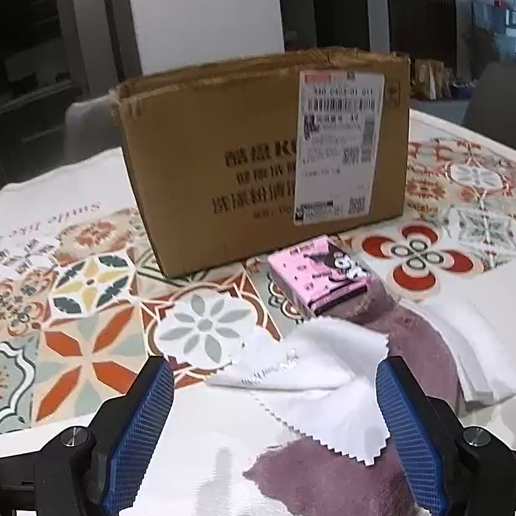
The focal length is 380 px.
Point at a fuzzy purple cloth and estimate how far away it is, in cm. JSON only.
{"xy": [342, 495], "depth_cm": 13.9}
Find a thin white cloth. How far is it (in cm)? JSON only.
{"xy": [315, 381], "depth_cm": 20.7}
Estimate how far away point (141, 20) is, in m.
1.14
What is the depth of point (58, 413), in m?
0.20
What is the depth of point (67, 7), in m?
1.16
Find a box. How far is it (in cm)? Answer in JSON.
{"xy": [260, 155], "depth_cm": 26.8}
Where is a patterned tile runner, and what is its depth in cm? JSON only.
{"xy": [26, 336], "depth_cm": 26.1}
